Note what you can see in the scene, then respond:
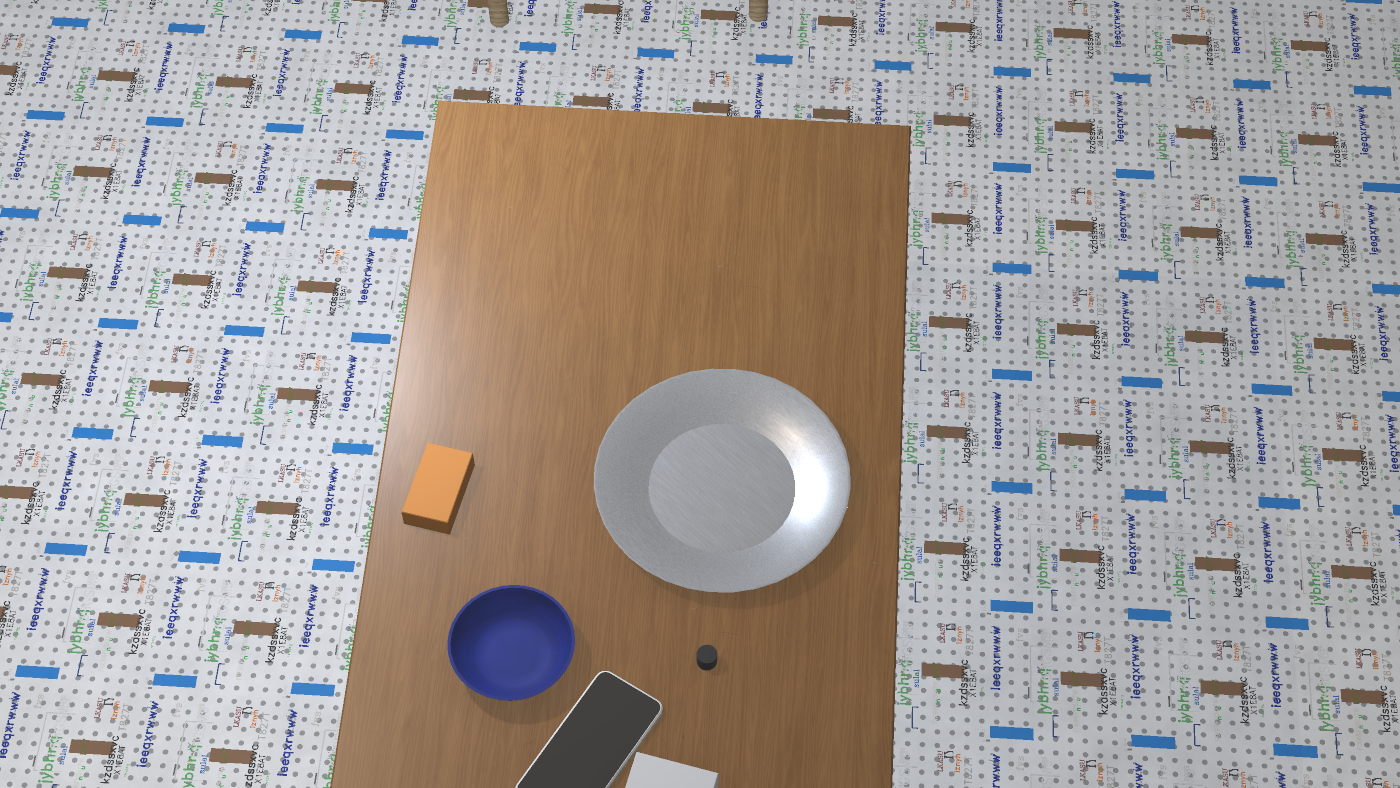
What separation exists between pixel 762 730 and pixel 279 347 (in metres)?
1.232

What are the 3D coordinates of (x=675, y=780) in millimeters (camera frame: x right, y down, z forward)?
(-22, 348, 2165)

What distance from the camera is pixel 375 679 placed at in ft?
7.449

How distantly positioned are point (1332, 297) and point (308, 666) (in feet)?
4.776

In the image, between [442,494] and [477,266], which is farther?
[477,266]

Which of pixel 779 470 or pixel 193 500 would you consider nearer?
pixel 779 470

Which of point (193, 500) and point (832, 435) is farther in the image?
point (193, 500)

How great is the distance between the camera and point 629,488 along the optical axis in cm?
236.6

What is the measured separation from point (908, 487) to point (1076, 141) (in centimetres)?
62.1

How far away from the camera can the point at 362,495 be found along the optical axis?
3119mm

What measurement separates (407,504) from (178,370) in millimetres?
981

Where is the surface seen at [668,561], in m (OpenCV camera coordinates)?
(-0.030, 0.161, 2.319)

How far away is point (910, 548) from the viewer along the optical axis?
3078 mm

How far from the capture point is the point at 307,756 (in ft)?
9.612

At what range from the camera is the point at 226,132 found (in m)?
3.426

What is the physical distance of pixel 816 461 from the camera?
2379 mm

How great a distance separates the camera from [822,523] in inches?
92.02
